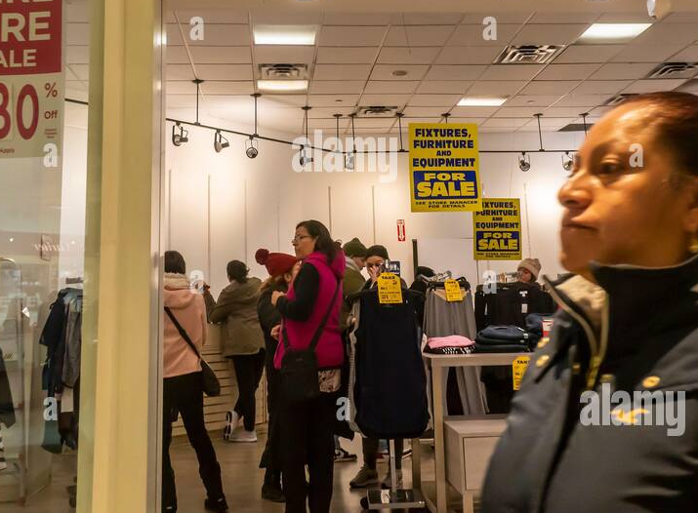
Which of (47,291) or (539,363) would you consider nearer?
(539,363)

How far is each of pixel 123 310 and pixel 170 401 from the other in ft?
6.20

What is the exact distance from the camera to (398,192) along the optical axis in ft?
36.7

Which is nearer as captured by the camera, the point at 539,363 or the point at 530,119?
the point at 539,363

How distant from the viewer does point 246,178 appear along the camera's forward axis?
950 cm

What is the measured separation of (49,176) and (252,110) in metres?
6.83

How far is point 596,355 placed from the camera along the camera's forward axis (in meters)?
1.44

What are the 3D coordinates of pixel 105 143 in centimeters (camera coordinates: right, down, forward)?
(-83, -39, 240)

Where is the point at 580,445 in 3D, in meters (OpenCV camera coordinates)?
(0.42, 0.34, 1.34)

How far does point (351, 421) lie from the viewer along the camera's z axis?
14.5 ft

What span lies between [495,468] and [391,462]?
3.07 metres

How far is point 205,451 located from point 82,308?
218 centimetres

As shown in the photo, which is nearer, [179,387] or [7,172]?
[7,172]

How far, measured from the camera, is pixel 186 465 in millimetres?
5758

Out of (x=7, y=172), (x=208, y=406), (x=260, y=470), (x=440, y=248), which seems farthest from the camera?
(x=440, y=248)

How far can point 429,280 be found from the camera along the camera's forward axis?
5.69 m

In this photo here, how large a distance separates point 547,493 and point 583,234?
1.90 feet

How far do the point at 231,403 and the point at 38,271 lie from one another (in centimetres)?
485

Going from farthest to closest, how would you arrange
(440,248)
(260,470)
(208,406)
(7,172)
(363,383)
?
(440,248)
(208,406)
(260,470)
(363,383)
(7,172)

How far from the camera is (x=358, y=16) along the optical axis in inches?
240

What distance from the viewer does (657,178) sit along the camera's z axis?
5.09 ft

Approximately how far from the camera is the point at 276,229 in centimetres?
988

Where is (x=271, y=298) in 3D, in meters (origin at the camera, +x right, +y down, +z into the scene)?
(-0.52, 0.28, 4.82)
